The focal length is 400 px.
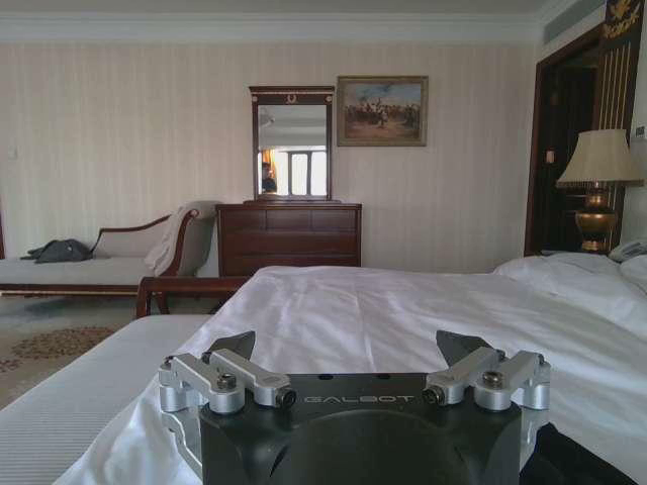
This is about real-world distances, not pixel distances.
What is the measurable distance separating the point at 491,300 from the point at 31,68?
13.570 feet

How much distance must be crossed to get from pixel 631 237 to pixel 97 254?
4011mm

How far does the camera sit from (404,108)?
3479 millimetres

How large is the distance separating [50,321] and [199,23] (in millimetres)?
2690

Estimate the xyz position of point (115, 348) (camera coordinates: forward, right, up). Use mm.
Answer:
(1292, -680, -330)

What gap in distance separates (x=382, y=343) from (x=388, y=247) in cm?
282.0

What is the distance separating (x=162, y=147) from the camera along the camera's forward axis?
3.513m

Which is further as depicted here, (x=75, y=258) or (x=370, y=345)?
(x=75, y=258)

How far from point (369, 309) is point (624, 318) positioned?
0.654 meters

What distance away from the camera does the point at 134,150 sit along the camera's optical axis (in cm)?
351.4

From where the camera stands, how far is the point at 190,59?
11.238 ft

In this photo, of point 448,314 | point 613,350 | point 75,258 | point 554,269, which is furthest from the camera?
point 75,258

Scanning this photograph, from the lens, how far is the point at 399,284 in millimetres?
1394

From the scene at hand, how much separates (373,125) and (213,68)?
4.821 feet

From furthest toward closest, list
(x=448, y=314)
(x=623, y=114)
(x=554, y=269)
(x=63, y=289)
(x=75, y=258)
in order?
(x=75, y=258) > (x=63, y=289) > (x=623, y=114) > (x=554, y=269) > (x=448, y=314)

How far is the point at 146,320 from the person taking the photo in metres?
1.563

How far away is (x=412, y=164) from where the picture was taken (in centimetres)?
354.7

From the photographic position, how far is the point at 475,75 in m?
3.457

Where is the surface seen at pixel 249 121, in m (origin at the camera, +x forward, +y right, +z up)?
(3.492, -0.661, 1.098)

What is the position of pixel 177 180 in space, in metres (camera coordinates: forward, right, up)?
(3.548, -1.311, 0.594)

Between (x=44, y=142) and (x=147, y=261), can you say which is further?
(x=44, y=142)

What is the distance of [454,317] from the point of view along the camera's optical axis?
3.315ft

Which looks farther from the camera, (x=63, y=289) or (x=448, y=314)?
(x=63, y=289)
